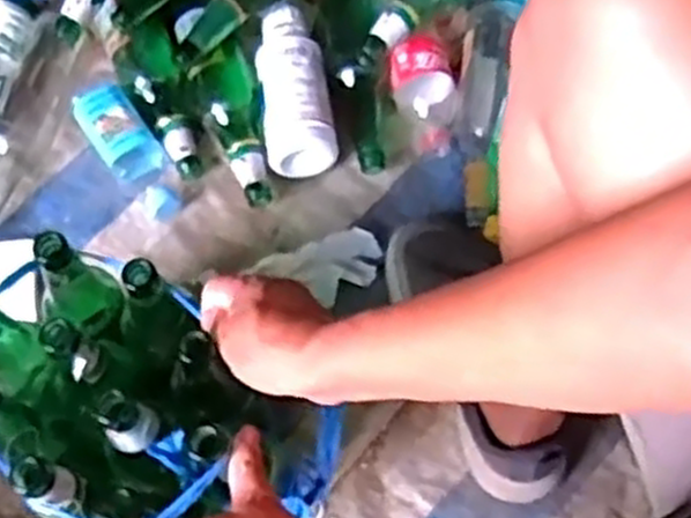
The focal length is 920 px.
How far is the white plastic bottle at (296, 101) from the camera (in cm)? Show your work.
Opposite edges: (277, 2), (307, 178)
Real span ≈ 18.7 cm
Span in pixels = √((307 - 277)² + (178 - 2)²) = 179 px
Depth = focal length · real span / span in pixels = 920 · 18.7 / 179 = 96.1 cm
